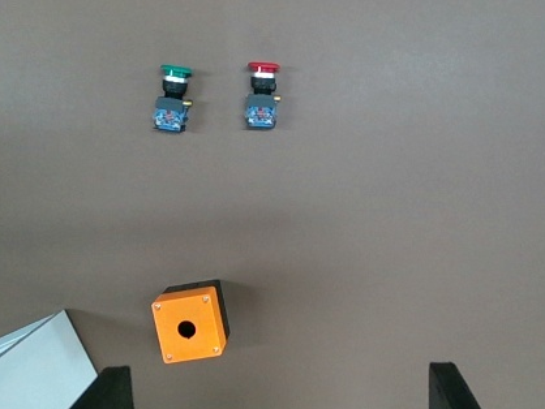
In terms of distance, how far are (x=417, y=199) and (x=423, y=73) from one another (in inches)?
6.23

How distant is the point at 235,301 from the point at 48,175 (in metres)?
0.290

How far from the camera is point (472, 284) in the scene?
0.640 meters

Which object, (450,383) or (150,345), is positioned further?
(150,345)

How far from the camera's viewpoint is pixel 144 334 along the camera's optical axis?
69.2 cm

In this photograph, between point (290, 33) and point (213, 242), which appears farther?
point (213, 242)

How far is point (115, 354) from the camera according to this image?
2.297 feet

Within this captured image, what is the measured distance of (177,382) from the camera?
69.9 centimetres

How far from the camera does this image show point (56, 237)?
0.683 metres

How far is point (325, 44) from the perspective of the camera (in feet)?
2.010

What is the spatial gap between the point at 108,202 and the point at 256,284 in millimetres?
218

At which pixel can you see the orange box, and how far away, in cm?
(188,324), 62.7 cm

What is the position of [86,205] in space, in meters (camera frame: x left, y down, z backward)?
(0.239, 0.000, -0.672)

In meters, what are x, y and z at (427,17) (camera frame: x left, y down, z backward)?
(-0.189, -0.229, -0.595)

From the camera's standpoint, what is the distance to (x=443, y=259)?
2.095 feet

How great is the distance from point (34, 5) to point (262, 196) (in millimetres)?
368

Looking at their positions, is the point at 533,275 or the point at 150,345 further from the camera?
the point at 150,345

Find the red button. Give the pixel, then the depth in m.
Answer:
[264, 95], 0.609 m

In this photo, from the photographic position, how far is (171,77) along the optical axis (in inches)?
23.95
